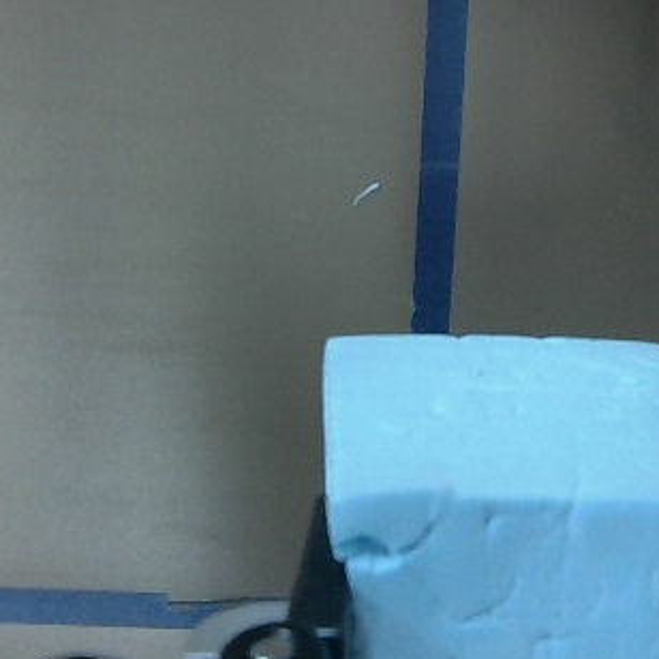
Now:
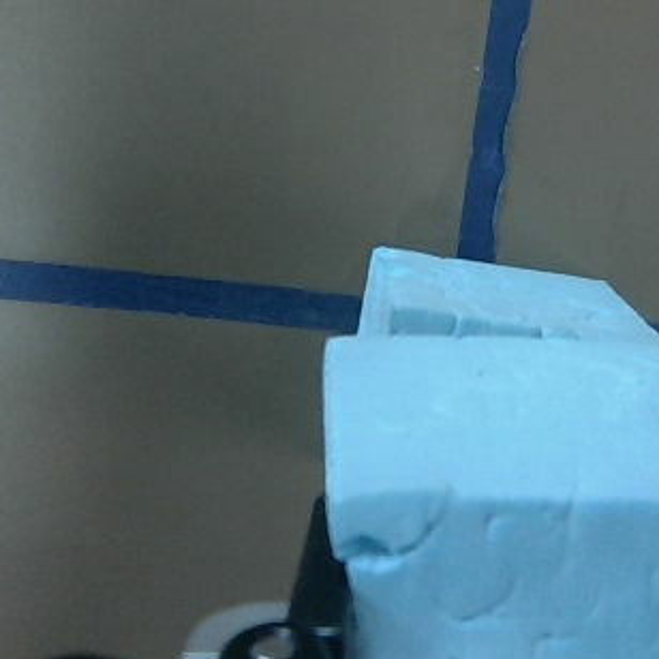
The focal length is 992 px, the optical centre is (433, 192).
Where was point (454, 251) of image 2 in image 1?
out of view
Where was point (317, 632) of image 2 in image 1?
on the gripper
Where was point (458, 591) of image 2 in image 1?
moved
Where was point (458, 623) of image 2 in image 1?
moved
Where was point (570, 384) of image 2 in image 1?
moved
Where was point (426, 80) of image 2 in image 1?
out of view
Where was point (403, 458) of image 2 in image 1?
moved
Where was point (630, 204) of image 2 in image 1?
out of view
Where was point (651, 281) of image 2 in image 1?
out of view
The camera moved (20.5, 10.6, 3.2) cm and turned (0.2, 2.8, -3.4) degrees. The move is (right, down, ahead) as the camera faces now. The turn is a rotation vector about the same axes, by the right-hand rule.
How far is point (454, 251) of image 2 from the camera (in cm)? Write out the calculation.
Match in image 1: out of view, so can't triangulate
Depth ≈ 25.0 cm
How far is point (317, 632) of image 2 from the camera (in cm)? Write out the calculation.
Match in image 1: it moves with the camera, so can't triangulate
Depth ≈ 11.6 cm
